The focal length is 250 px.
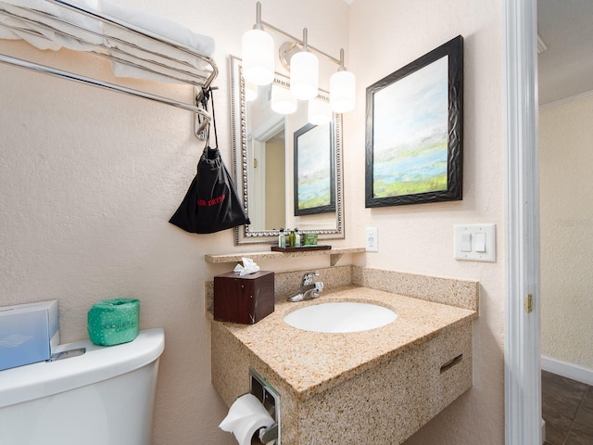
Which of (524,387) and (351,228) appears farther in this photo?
(351,228)

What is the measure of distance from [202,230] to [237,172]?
10.5 inches

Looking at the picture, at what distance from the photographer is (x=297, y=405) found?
1.52 ft

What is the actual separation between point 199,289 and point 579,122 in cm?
277

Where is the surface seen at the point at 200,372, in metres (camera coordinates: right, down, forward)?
(-0.35, 0.54, 0.92)

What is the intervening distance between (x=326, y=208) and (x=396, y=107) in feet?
1.77

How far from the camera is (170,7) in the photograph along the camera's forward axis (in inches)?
35.3

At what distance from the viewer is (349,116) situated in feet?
4.42

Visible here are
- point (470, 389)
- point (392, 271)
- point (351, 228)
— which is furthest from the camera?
point (351, 228)

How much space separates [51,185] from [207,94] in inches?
21.4

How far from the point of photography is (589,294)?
5.92ft

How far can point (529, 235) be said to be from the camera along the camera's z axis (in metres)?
0.80

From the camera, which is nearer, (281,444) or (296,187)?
(281,444)

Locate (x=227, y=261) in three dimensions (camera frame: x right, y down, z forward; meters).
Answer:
(-0.25, 0.14, 0.91)

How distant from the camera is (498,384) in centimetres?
83

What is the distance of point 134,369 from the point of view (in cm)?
65

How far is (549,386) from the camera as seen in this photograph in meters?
1.79

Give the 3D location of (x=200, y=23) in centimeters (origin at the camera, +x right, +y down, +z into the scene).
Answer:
(-36, -74, 95)

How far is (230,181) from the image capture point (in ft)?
3.05

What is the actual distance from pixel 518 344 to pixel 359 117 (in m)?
1.11

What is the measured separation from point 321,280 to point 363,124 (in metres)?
0.80

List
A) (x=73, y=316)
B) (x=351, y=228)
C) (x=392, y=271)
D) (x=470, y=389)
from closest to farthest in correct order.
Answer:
1. (x=73, y=316)
2. (x=470, y=389)
3. (x=392, y=271)
4. (x=351, y=228)

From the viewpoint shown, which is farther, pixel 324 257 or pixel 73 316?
pixel 324 257
